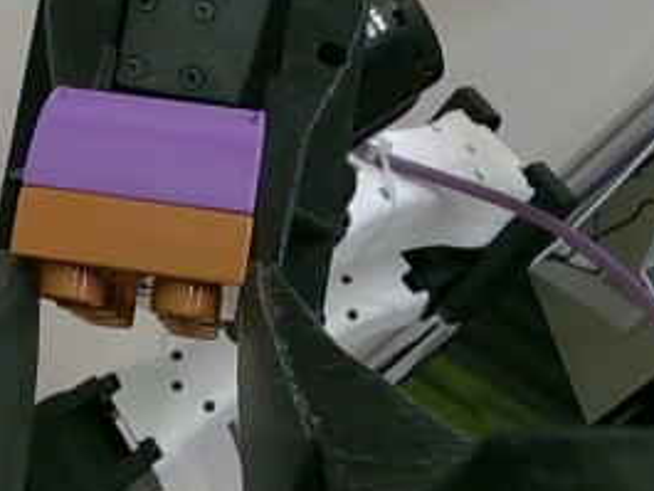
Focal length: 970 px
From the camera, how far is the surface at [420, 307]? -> 58.1 centimetres
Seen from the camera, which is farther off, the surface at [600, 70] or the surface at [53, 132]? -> the surface at [600, 70]
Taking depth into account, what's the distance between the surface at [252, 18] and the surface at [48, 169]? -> 11.8 centimetres
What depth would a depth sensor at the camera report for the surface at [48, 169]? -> 13.1 centimetres
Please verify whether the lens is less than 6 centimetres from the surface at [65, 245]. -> no
